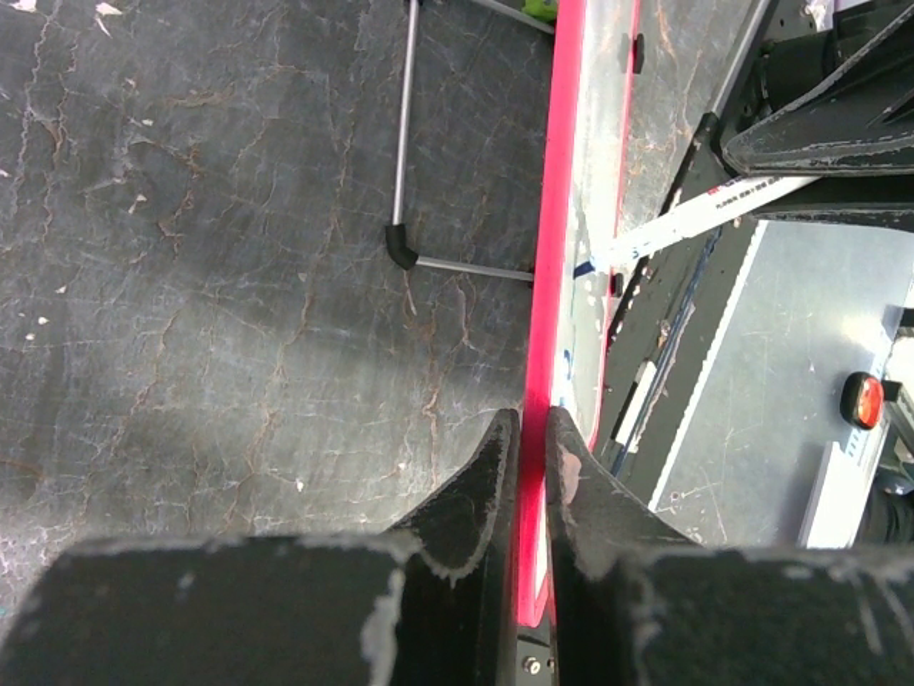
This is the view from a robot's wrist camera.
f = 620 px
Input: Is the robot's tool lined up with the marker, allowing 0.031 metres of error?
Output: no
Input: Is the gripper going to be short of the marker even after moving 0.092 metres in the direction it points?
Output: no
